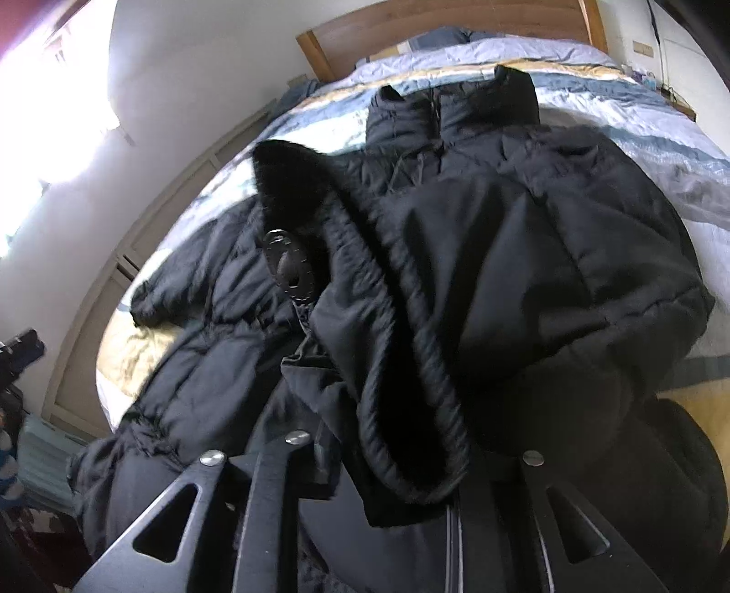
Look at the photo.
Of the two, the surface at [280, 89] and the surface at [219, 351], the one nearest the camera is the surface at [219, 351].
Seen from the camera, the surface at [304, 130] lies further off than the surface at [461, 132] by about 47.8 cm.
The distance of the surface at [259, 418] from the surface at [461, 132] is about 37.5 cm.
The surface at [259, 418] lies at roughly 16.0 cm from the camera.
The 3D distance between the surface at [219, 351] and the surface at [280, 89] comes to 219.4 cm.
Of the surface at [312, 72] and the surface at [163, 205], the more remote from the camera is the surface at [312, 72].
